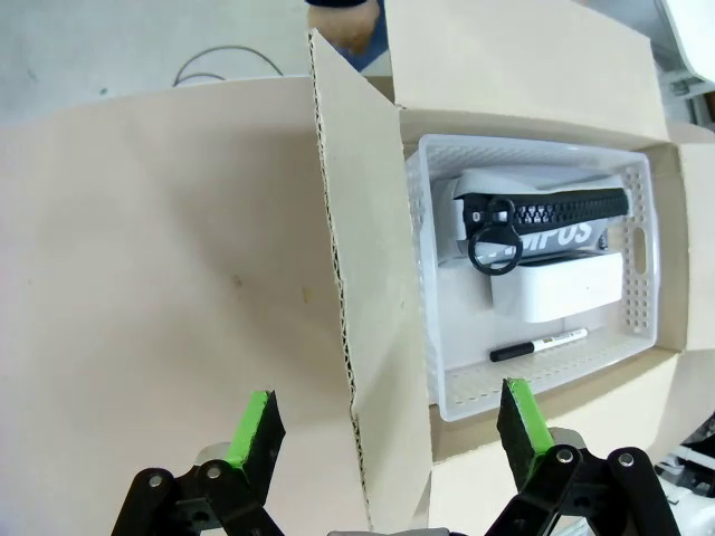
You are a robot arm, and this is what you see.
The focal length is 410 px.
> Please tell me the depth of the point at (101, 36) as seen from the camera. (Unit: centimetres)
101 cm
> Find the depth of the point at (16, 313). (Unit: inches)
11 in
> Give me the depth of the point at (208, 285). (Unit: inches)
12 in
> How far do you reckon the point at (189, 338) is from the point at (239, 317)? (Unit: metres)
0.05 m
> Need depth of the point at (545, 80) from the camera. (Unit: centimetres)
27 cm
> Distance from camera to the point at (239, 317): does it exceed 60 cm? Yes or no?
no
